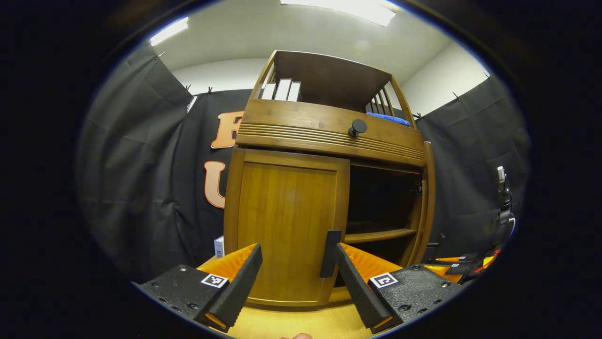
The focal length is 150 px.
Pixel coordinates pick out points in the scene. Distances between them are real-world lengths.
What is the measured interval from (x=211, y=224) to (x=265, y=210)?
0.747m

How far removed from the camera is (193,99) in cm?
85.3

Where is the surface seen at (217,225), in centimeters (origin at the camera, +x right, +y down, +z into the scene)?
(-50.7, 37.5, 77.8)

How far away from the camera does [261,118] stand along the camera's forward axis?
0.322 m

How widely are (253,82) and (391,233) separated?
1.398m

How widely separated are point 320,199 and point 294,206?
2.20 inches

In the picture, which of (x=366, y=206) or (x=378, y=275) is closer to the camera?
(x=378, y=275)

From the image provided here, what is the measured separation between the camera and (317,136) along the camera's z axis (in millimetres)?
326

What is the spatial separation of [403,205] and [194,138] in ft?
3.922

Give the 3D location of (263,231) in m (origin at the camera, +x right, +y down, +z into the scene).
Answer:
(-0.074, 0.137, 0.280)

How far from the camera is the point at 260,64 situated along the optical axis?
46.03 inches

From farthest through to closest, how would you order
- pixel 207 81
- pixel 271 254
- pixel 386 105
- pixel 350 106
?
pixel 207 81
pixel 350 106
pixel 386 105
pixel 271 254

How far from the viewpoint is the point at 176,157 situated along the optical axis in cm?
73.0

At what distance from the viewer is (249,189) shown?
0.290 meters

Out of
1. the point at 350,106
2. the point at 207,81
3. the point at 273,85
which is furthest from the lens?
the point at 207,81

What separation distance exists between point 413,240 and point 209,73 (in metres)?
2.137

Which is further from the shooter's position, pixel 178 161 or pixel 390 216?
pixel 178 161

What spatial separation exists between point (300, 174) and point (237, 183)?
0.131 m

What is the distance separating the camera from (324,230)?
0.963 feet

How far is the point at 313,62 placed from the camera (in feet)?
1.687

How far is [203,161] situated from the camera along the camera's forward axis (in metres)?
0.796

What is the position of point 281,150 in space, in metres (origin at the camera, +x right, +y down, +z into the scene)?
(-0.041, -0.054, 0.320)

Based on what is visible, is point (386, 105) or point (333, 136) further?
point (386, 105)
